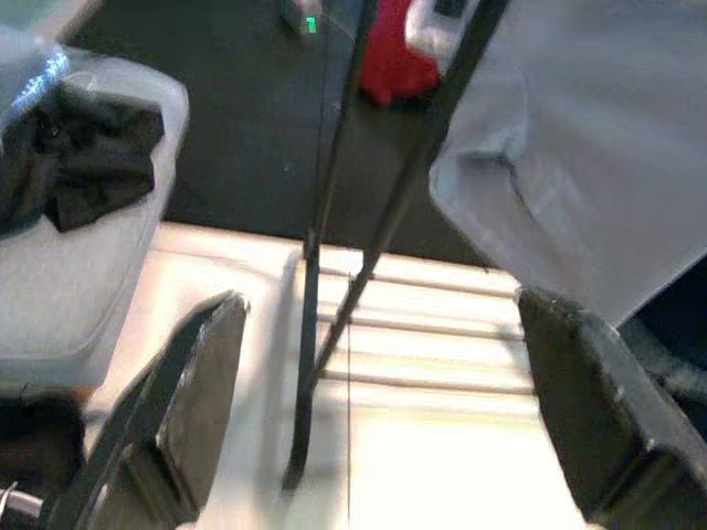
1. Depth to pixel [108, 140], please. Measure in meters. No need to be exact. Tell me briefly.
Approximately 0.64m.
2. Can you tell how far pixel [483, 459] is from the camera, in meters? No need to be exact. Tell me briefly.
Approximately 0.92m.
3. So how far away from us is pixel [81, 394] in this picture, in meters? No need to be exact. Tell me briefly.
Estimated at 0.76m.
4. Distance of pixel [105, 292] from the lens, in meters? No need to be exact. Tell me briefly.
0.56m or so.
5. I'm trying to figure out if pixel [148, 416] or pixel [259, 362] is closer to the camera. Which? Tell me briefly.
Pixel [148, 416] is closer.
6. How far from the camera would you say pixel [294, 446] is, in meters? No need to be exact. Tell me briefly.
0.72m.
